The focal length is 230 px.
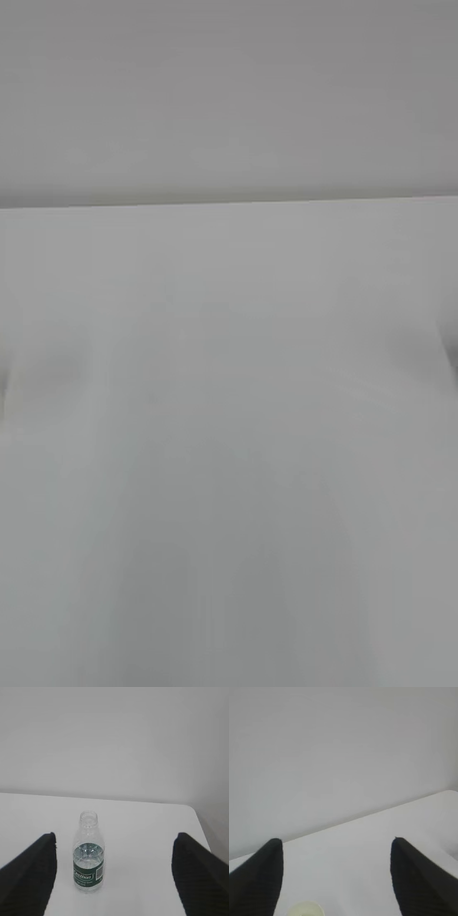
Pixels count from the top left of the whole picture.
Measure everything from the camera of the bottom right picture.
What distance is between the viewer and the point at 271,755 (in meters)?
0.54

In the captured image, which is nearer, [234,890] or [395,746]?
[234,890]

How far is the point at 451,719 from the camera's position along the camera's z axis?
75.4 centimetres

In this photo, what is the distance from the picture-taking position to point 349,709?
1.897 feet

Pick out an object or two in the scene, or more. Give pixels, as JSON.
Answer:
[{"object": "paper cup", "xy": [305, 909]}]

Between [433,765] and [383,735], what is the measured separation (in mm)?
258

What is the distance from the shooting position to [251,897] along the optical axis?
0.259ft

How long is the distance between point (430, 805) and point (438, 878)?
0.77 metres

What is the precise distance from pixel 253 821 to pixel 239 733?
228mm

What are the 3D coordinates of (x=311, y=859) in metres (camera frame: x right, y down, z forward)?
(-0.080, 0.146, 0.593)

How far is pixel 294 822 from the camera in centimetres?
66.3

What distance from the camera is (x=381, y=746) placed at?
0.68 meters

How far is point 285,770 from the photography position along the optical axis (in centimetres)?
57.3

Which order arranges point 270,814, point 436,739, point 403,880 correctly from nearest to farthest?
point 403,880, point 270,814, point 436,739

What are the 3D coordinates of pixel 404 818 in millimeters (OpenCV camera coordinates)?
(188, 52, 740)

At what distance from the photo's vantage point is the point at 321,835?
26.46 inches

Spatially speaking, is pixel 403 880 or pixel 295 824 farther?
pixel 295 824

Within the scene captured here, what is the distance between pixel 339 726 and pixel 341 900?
0.40 m
